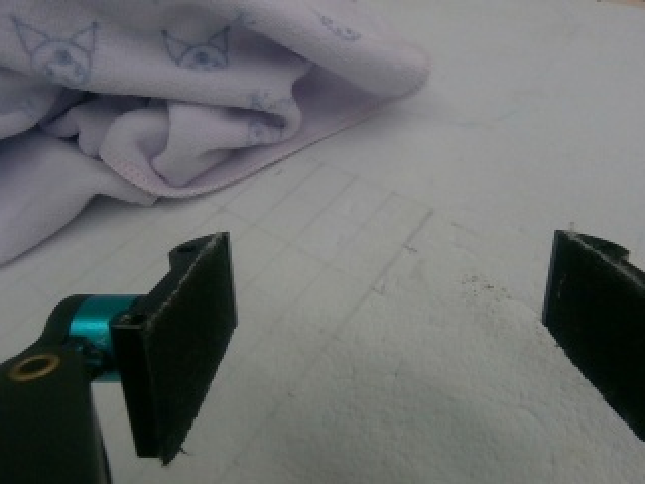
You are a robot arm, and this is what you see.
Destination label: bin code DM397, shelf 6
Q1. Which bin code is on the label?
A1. The bin code is DM397.

Q2. The point at (357,107) and the towel at (119,91): which one is nearer to the camera?
A2. the towel at (119,91)

Q3. How far away from the viewer does the point at (303,31) sit? (in centimeters)
A3. 17.6 centimetres

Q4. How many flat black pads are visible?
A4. There are two flat black pads.

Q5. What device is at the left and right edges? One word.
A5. Gripper

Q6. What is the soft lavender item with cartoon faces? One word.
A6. Towel

Q7. Give me the difference in range between the point at (148,212) and the point at (434,456), the first being farther. (in centimeters)
A7. 7.8 centimetres

